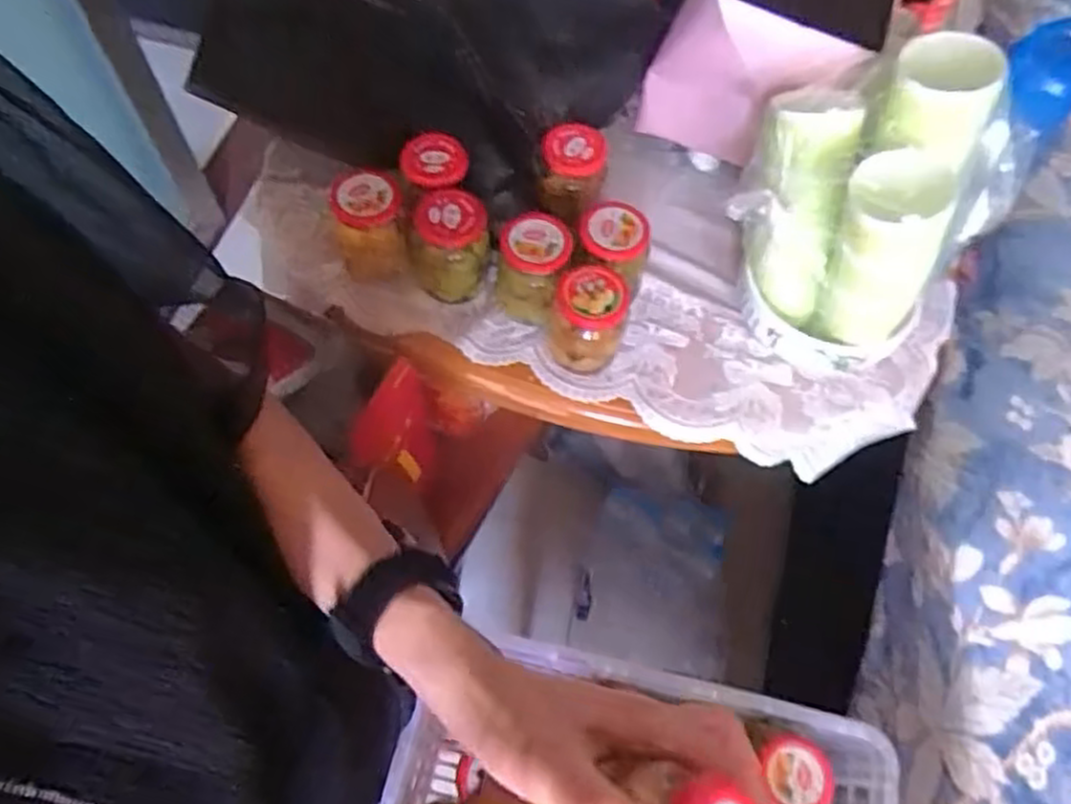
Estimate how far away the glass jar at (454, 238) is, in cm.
82.5
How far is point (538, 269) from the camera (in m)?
0.779
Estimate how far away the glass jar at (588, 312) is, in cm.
79.2
